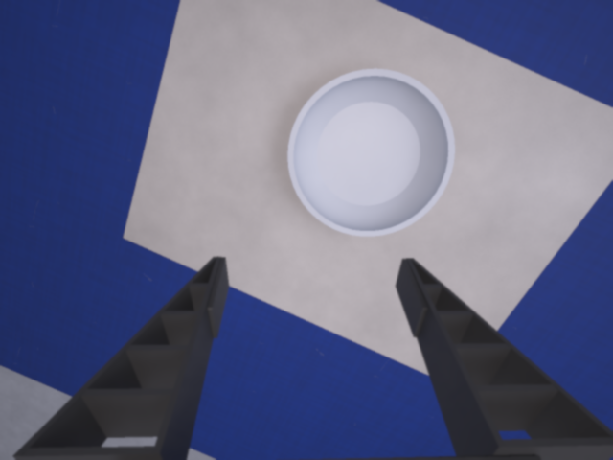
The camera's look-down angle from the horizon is 70 deg.
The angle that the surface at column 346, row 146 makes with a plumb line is 90 deg.
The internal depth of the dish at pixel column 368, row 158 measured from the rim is 1.9 centimeters.
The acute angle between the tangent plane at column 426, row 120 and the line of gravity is 47 deg.
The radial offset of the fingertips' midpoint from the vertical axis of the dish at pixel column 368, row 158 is 4.3 centimeters.
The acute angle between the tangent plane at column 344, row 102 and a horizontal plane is 33 deg.
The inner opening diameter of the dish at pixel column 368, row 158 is 10.3 centimeters.
